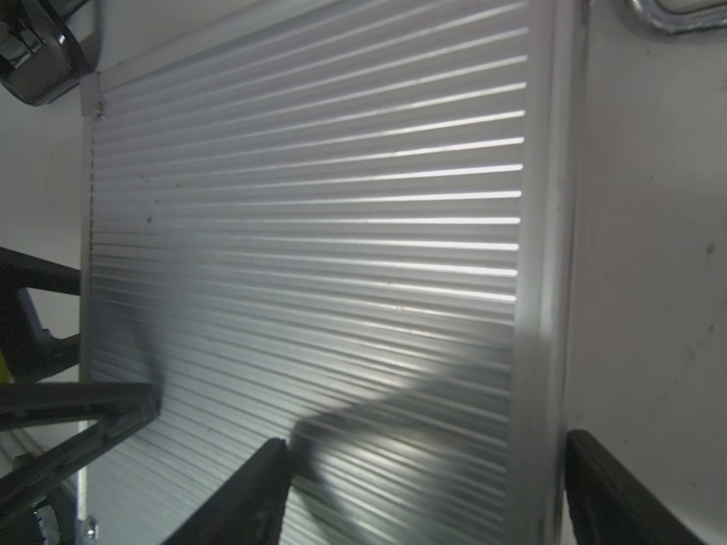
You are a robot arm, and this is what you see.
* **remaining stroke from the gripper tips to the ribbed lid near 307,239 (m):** 0.026
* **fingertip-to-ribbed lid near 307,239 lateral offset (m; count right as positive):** -0.029
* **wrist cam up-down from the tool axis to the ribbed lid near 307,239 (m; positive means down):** -0.049
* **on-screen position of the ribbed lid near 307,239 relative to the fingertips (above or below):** above
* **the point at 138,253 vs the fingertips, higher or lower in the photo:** higher
